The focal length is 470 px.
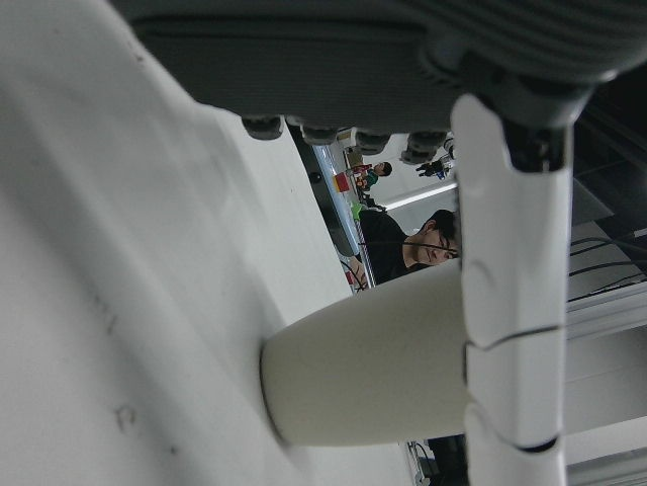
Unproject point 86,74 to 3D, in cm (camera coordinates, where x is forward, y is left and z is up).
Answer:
(14.5, 7.4, 5.2)

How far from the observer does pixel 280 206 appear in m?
0.37

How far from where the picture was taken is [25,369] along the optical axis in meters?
0.09

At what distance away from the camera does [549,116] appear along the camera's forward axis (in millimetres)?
71

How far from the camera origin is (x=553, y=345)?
3.58 inches

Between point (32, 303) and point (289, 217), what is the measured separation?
0.29 metres

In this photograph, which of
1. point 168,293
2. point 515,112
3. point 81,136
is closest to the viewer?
point 515,112

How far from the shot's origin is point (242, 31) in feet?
0.25

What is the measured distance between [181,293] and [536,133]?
0.13 meters

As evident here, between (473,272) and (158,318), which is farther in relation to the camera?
(158,318)

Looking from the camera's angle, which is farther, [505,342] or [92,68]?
[92,68]

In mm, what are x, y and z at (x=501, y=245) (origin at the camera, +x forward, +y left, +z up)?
(84, -32, -1)

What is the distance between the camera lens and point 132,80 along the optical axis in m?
0.18

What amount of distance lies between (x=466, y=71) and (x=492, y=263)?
0.113 ft

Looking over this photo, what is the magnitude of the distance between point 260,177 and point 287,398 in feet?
0.56

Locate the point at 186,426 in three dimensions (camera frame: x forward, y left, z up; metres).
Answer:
(0.142, 0.042, -0.056)

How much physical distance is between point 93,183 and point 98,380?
0.06 m

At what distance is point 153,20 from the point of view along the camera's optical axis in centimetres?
7.7

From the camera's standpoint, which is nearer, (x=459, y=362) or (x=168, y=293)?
(x=168, y=293)

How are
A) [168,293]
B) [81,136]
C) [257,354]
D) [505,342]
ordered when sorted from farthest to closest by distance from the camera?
1. [257,354]
2. [168,293]
3. [81,136]
4. [505,342]

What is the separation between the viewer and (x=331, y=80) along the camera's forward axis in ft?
0.28

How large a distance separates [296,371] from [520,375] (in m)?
0.12

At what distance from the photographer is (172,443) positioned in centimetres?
13.2
